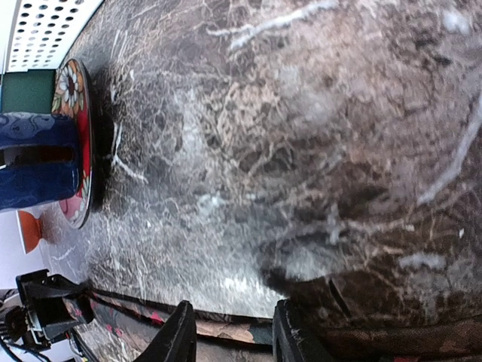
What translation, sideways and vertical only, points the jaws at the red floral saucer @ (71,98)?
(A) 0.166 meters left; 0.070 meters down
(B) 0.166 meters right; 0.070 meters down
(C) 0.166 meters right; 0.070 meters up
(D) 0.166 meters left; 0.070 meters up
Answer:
(D)
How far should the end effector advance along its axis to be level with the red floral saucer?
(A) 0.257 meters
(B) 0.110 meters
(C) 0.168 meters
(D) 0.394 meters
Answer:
(C)
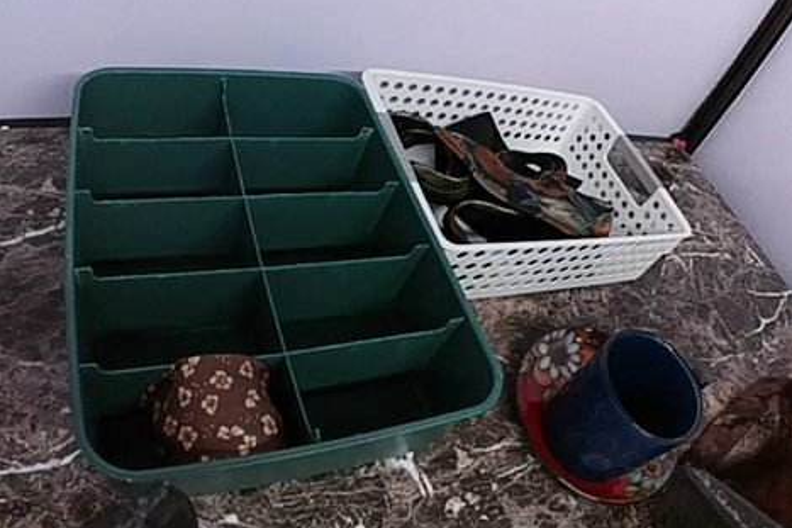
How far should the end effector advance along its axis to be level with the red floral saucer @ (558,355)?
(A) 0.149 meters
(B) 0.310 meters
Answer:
(B)
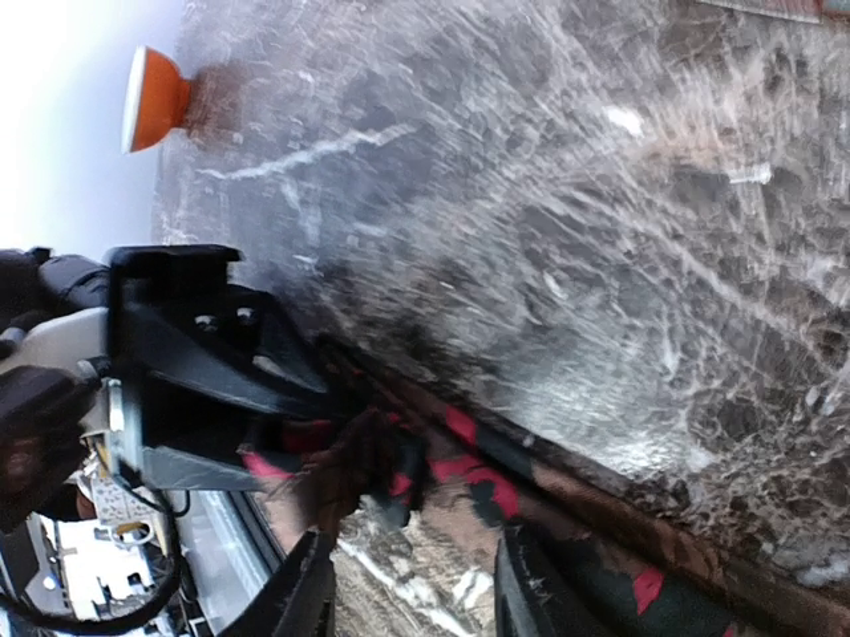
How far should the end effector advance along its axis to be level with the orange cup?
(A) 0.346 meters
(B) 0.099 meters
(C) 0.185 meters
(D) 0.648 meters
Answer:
(A)
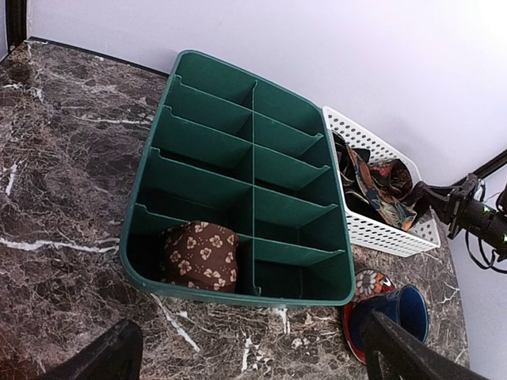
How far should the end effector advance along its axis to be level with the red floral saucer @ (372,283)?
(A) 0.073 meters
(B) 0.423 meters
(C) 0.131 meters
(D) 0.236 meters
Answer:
(D)
